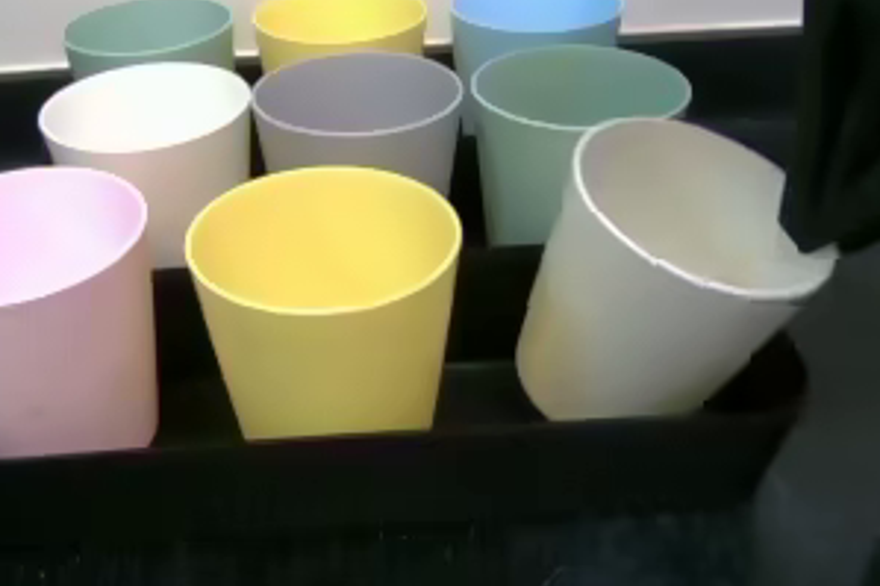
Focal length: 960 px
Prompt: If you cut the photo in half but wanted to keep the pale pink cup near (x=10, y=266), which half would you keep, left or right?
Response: Left.

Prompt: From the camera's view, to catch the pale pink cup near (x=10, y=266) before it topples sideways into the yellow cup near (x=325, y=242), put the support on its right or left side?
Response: Right.

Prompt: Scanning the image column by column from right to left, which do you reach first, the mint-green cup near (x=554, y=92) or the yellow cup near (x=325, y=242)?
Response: The mint-green cup.

